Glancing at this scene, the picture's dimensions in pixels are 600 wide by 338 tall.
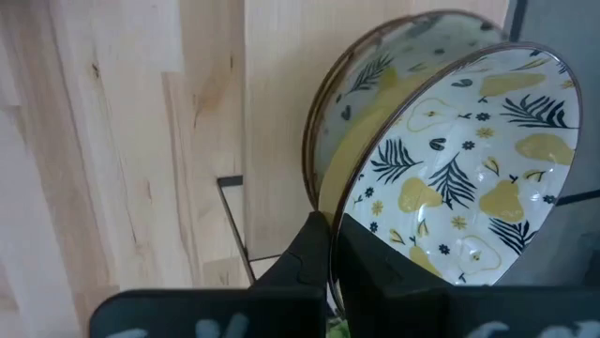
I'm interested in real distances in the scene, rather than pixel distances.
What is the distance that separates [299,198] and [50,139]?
0.754ft

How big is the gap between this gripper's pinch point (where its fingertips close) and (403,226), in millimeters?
61

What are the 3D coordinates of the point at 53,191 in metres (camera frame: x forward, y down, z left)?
(0.272, 0.018, 0.223)

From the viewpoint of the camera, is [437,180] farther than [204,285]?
No

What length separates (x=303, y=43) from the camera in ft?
0.543

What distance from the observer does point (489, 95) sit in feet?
0.437

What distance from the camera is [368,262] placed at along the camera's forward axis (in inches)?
2.75

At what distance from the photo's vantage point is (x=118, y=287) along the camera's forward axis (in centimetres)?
32.2

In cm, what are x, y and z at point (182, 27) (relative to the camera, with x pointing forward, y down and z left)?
(27.3, -12.9, 10.7)

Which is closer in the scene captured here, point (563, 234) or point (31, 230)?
point (31, 230)

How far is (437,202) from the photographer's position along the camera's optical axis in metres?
0.157

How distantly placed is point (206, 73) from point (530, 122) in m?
0.259

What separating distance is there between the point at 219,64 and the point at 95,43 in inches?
4.04

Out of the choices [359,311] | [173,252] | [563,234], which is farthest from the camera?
[563,234]

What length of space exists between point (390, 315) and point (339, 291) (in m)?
0.041

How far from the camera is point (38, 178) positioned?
265 millimetres

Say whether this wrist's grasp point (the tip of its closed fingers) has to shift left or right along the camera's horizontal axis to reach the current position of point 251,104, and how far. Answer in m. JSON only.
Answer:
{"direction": "left", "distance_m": 0.037}

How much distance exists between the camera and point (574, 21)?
1.447 meters

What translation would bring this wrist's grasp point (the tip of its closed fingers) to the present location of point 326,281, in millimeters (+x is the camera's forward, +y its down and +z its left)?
(-46, 4, 5)

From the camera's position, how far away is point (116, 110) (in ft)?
0.894

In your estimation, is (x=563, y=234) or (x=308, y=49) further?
(x=563, y=234)

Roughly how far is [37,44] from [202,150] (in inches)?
6.00

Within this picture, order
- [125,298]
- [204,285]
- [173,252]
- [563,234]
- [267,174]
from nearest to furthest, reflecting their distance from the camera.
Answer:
[125,298]
[267,174]
[173,252]
[204,285]
[563,234]

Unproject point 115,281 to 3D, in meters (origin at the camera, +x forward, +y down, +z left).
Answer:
(0.319, 0.116, 0.195)

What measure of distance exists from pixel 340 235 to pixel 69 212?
30.0cm

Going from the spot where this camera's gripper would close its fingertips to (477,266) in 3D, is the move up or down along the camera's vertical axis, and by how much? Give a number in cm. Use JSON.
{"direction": "down", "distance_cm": 2.8}

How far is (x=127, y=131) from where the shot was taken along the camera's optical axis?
28.1cm
